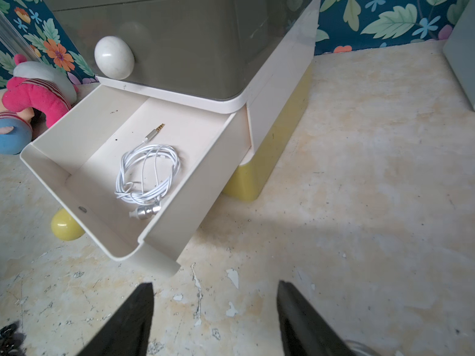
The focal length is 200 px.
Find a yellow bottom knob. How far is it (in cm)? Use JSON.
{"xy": [65, 225], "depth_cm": 16.8}
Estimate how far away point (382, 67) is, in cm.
34.0
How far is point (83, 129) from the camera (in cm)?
25.1
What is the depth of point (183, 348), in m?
0.195
